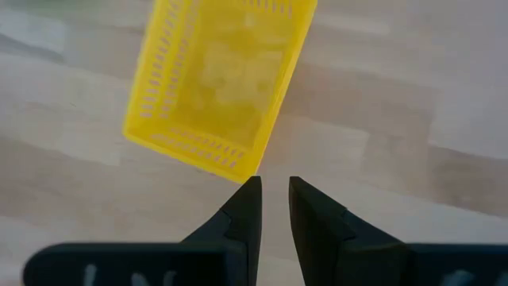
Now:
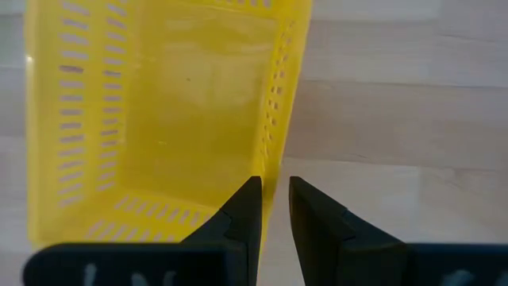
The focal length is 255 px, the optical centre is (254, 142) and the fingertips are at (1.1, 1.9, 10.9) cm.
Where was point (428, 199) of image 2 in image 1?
[369, 156]
